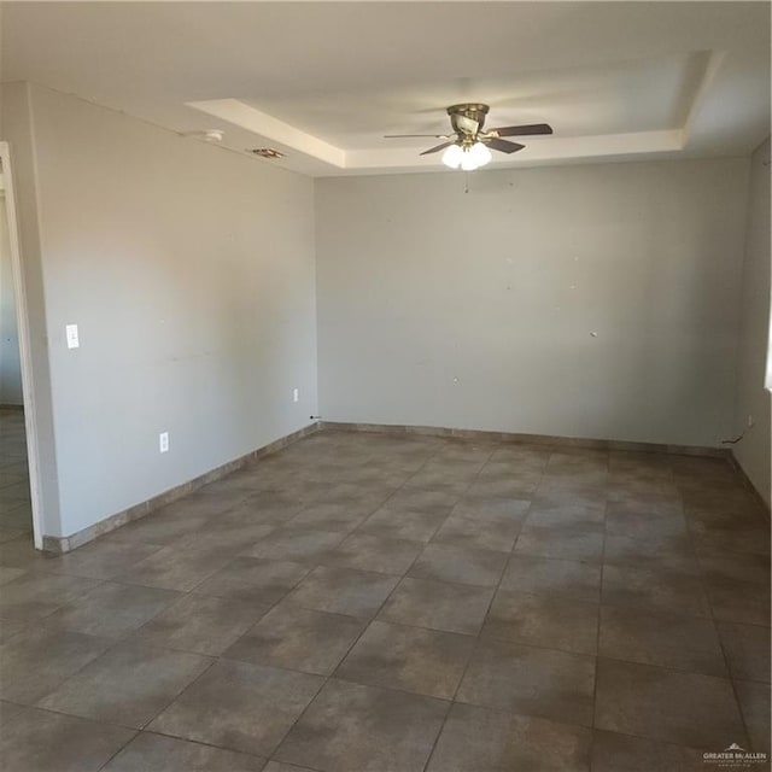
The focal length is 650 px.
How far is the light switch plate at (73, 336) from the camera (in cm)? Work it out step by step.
Edge pixels: (71, 324), (73, 349)
Actual span ≈ 13.4 cm
Apparent span = sqrt((73 - 71)^2 + (349 - 324)^2) = 25 px
Distance = focal length * actual span / apparent span = 650 * 13.4 / 25 = 348.4 cm
